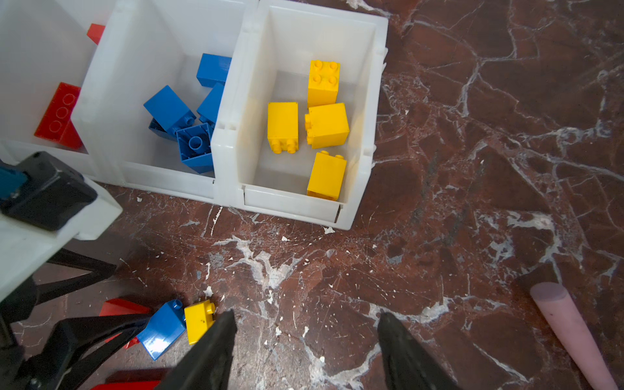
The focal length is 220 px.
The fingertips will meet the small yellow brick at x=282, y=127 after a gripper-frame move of 2 centimeters to the left, 4 centimeters up and 17 centimeters forward.
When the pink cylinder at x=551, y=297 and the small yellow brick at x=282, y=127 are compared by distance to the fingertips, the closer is the small yellow brick.
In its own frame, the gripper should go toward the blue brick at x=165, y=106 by 14 centimeters to the left and 6 centimeters up.
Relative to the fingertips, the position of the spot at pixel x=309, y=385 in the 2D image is lower.
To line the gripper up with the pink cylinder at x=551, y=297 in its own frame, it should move 23 centimeters to the right and 8 centimeters down.
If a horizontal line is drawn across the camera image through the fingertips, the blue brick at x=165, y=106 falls above it.
